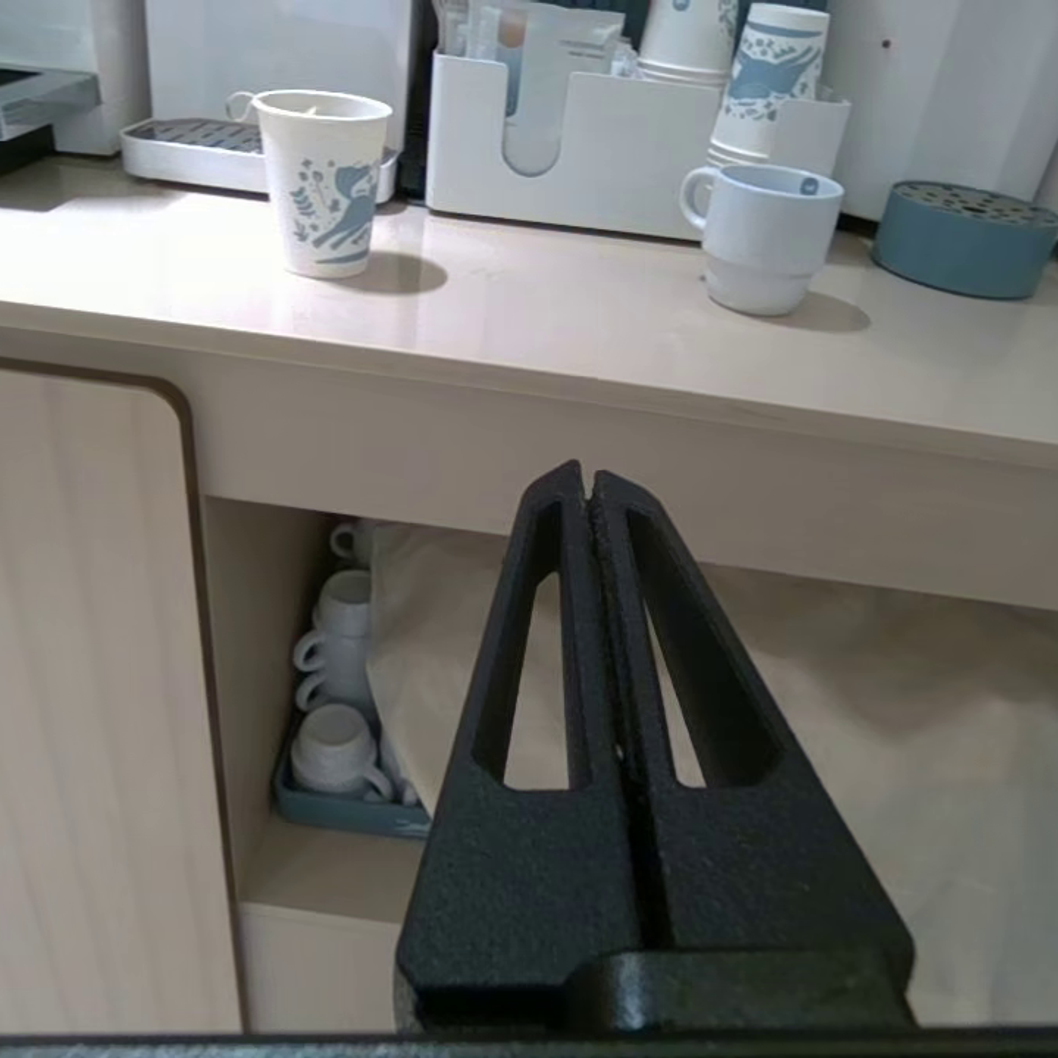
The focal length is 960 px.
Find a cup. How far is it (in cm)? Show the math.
Pixel: (769, 222)
Edges: (694, 225), (826, 252)
Span in the image = sqrt((826 - 694)**2 + (252 - 225)**2) = 135 px
Physical span ~ 7.8 cm
Depth = focal length * physical span / span in the image = 960 * 7.8 / 135 = 55.5 cm
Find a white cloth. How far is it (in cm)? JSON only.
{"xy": [997, 722], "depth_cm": 73.1}
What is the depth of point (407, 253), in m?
0.605
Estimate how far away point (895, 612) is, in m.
0.819
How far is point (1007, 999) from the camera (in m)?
0.750
